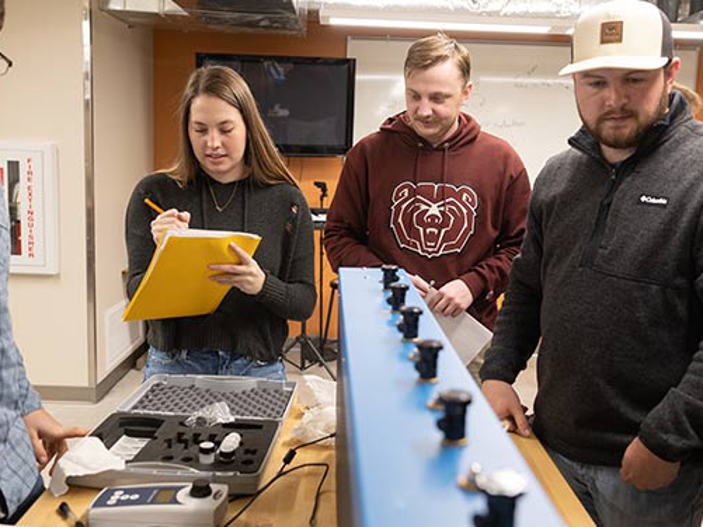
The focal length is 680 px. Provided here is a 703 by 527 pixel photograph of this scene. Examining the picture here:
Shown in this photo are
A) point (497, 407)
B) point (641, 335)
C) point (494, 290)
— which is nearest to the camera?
point (641, 335)

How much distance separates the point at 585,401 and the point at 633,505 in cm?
21

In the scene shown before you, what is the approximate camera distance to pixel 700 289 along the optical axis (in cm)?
120

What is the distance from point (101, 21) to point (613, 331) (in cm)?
340

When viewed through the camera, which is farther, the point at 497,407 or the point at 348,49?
the point at 348,49

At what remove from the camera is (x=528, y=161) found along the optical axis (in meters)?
5.05

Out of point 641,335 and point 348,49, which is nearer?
point 641,335

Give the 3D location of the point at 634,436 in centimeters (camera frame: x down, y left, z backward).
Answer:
(34, -55, -131)

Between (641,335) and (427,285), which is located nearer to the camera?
(641,335)

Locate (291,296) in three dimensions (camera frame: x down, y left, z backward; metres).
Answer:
(0.08, 0.14, -1.63)

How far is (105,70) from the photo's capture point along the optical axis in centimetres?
382

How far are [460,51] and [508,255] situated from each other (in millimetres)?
583

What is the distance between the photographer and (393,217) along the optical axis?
6.38 ft

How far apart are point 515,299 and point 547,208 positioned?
256mm

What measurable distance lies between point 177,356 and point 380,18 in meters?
2.77

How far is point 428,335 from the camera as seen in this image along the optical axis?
0.87m

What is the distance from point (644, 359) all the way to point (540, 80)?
160 inches

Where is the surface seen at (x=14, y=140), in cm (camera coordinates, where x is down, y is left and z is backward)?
(-63, 172, -348)

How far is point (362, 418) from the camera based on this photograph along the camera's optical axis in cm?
62

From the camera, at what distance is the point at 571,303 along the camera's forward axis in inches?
53.4

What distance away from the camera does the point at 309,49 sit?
4.87 m

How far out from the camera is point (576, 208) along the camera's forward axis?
4.57 feet

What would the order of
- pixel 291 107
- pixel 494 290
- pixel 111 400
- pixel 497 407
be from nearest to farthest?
pixel 497 407 < pixel 494 290 < pixel 111 400 < pixel 291 107
